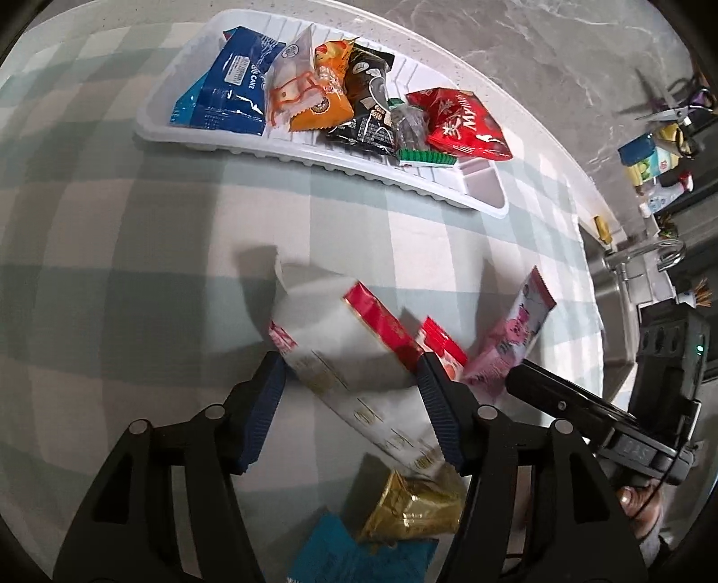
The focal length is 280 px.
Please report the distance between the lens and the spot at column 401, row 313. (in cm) 18.7 cm.
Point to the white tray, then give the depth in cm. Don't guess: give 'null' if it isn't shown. column 314, row 154, 15.2 cm
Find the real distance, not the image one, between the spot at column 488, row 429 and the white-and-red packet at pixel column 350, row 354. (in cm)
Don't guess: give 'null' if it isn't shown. 7.4 cm.
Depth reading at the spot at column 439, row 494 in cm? 14.0 cm.
